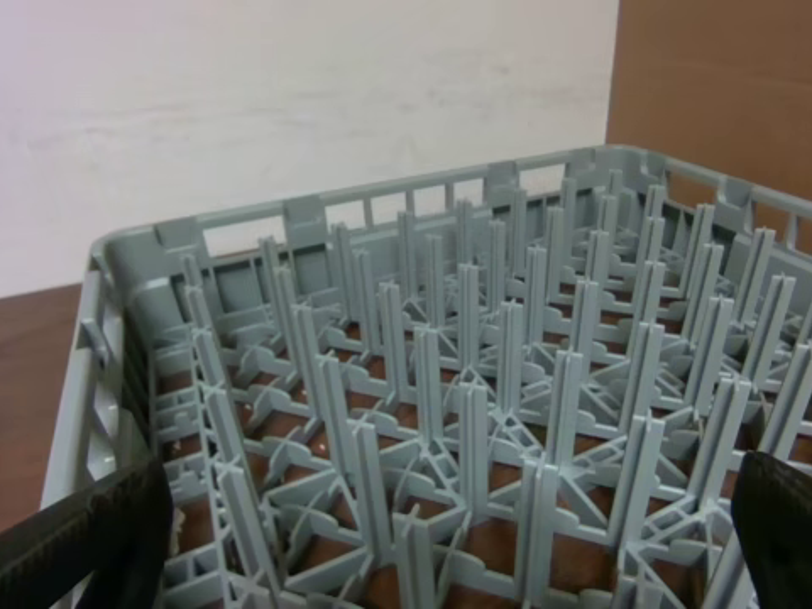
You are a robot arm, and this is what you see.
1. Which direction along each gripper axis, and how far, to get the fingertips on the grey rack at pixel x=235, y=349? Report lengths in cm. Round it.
Go 16 centimeters left, 13 centimeters down and 28 centimeters forward.
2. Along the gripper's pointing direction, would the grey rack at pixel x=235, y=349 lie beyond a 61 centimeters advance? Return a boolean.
False
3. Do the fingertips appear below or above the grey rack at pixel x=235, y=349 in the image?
In the image, the fingertips are below the grey rack at pixel x=235, y=349.
